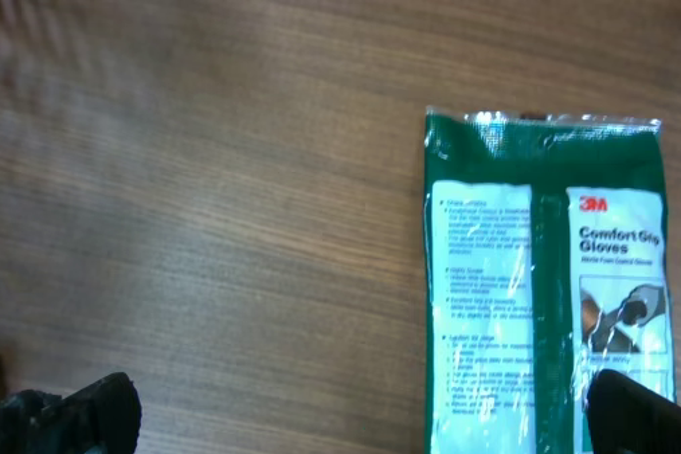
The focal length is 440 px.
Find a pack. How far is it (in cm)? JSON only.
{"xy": [546, 214], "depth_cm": 23.2}
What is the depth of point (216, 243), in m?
0.232
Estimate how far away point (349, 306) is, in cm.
23.1
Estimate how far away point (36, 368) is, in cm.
22.0
